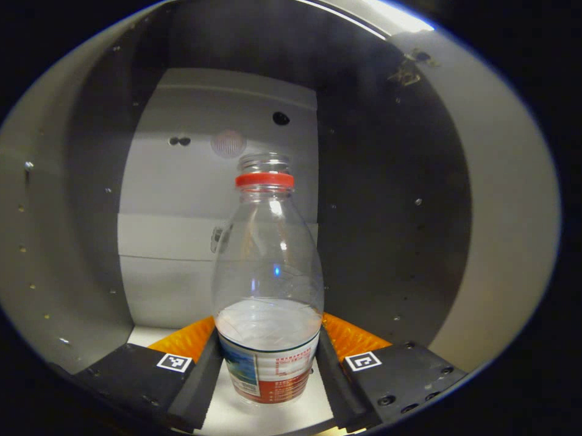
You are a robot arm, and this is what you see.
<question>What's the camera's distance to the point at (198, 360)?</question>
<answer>~2.6 inches</answer>
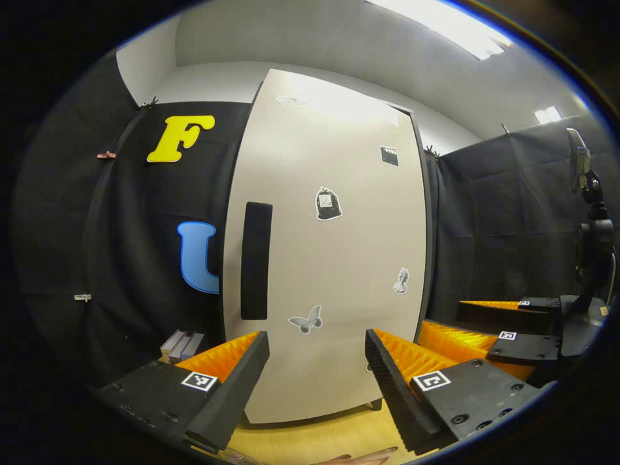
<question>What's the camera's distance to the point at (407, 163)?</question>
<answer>~15.1 inches</answer>
